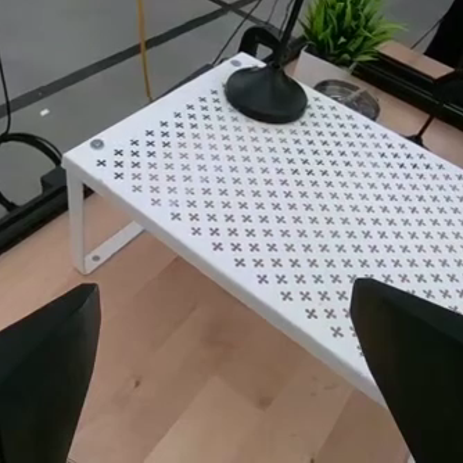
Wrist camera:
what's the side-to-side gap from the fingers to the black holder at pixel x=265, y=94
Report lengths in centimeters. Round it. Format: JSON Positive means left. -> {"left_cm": -5}
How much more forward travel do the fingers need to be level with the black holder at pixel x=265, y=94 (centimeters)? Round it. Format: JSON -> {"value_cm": 27}
